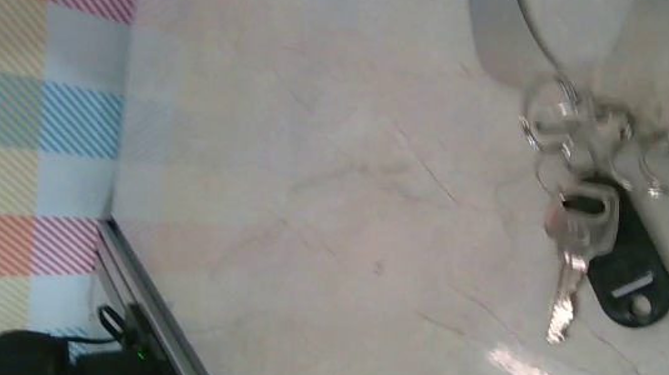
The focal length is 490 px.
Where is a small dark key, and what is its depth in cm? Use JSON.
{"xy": [629, 279], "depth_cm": 14.0}
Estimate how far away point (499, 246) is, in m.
0.178
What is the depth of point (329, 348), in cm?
25.6
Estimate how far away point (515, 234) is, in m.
0.173
